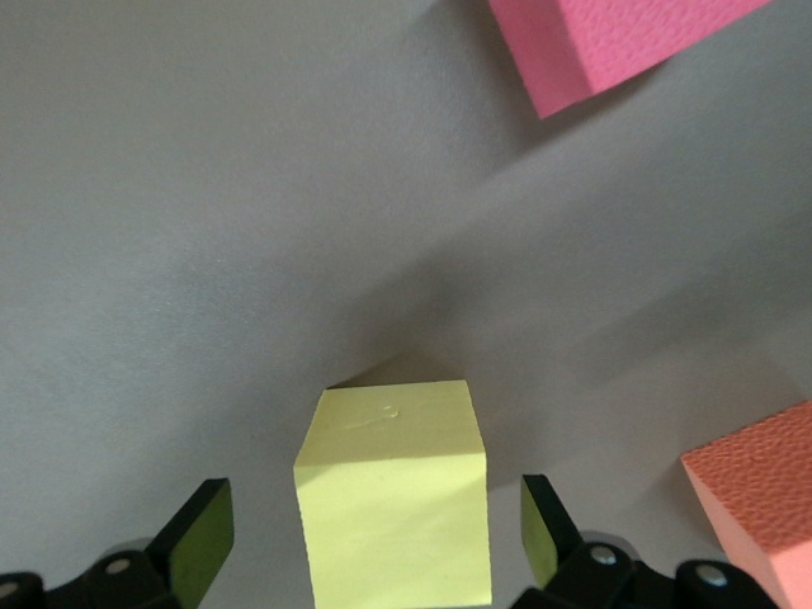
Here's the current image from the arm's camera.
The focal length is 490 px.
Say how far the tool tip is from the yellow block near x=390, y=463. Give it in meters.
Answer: 0.022
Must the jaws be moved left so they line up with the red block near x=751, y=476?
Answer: no
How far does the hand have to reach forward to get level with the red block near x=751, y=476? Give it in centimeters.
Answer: 3.1
